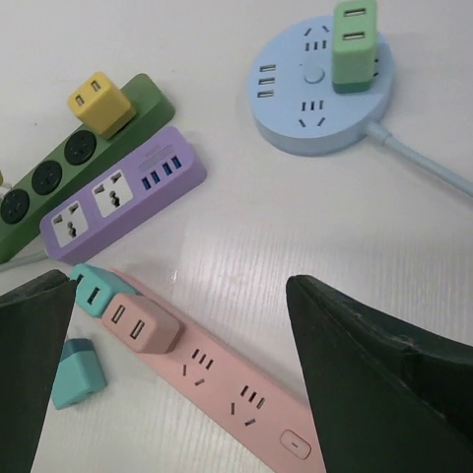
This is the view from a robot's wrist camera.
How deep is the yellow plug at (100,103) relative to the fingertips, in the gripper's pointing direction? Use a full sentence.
In the pointing direction, the distance still to close between the jaws and the yellow plug at (100,103) is 0.203 m.
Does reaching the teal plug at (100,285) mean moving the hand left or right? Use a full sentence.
Horizontally, the teal plug at (100,285) is offset from the gripper to the left.
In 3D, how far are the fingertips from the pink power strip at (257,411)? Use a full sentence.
The gap from the gripper tips to the pink power strip is around 0.145 m.
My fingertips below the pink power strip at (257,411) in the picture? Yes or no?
No.
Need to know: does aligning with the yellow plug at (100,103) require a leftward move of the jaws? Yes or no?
yes
